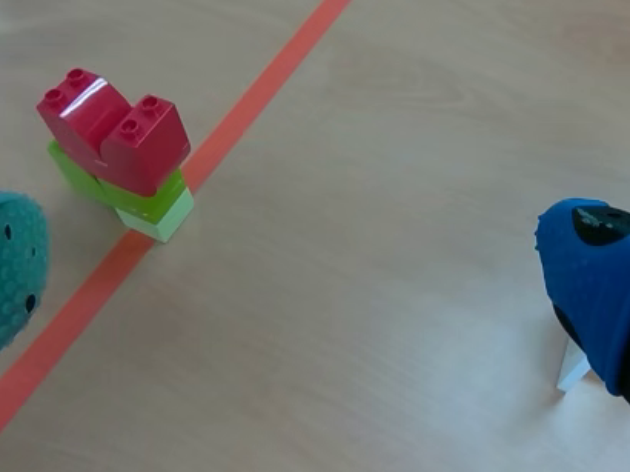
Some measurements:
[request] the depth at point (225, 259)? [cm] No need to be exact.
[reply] Close to 36 centimeters.
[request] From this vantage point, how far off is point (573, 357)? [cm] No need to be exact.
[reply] Its depth is about 31 centimeters.
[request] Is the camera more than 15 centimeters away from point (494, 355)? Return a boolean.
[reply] True
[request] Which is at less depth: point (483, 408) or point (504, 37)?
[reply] Pretty sure it's point (483, 408).
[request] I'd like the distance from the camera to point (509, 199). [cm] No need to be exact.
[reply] Roughly 38 centimeters.
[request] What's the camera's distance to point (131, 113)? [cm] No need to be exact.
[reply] 30 centimeters from the camera.
